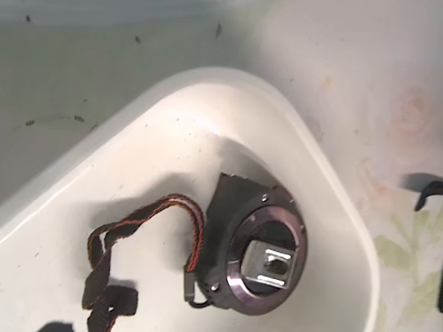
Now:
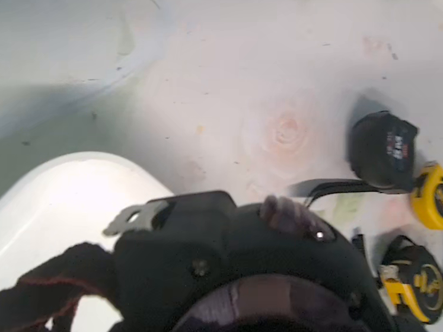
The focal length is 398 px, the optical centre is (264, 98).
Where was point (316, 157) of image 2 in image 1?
[434, 148]
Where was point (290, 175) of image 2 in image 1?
[405, 162]
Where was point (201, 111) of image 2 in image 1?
[332, 58]
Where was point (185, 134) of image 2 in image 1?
[311, 81]
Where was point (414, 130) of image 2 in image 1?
out of view
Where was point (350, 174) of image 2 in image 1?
out of view
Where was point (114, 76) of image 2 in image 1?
out of view
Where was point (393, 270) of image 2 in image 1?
out of view
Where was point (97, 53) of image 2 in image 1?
out of view
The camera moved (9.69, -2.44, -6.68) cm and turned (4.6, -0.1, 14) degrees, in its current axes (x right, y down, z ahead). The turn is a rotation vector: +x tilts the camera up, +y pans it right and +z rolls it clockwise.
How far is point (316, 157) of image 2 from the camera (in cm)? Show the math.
Match in image 1: (434, 148)
Lens distortion: small
Without the rotation = (434, 148) rotated by (-4.6, 0.1, -14) degrees = (447, 137)
Shift in x = 447 - 316 = 131 px
Pixels from centre = 447 - 264 = 183 px
Depth = (focal length · move right - pixels from centre · move ahead) / shift = (398 · 9.69 - 183 · (-6.68)) / 131 = (3856.62 - (-1222.44)) / 131 = 5079.06 / 131 = 38.8 cm
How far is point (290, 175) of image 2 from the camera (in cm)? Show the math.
Match in image 1: (405, 162)
Lens distortion: small, but non-square pixels can throw off triangulation
Estimated depth ≈ 37.4 cm
